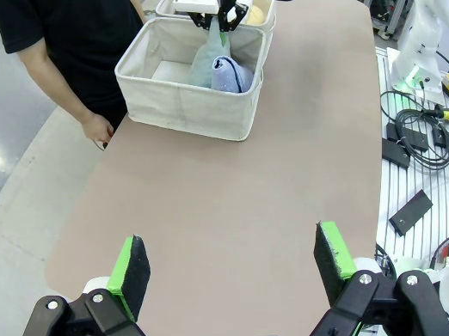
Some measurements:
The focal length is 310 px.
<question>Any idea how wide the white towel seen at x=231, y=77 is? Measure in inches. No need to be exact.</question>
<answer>About 2 inches across.</answer>
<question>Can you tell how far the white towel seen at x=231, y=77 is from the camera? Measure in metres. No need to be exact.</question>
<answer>Roughly 0.55 metres.</answer>
